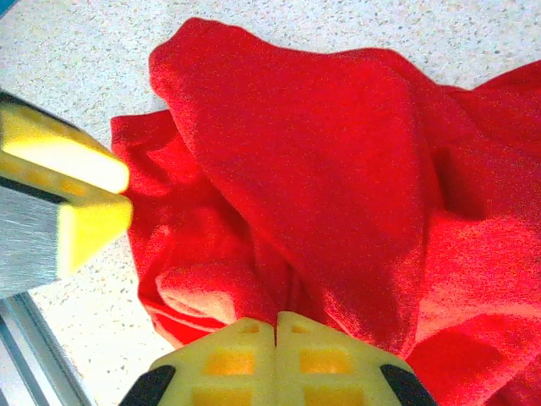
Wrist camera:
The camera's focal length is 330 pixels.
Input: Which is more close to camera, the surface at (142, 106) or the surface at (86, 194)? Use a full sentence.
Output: The surface at (142, 106) and the surface at (86, 194) differ in depth, and the closer of them is the surface at (86, 194).
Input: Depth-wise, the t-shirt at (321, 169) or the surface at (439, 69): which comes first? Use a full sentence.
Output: Of the t-shirt at (321, 169) and the surface at (439, 69), the one in front from the camera's view is the t-shirt at (321, 169).
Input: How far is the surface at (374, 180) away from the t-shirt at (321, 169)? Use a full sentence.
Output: Measured point to point, the surface at (374, 180) and the t-shirt at (321, 169) are 26 mm apart.
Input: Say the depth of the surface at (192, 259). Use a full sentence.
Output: The z-distance from the camera to the surface at (192, 259) is 186 mm.
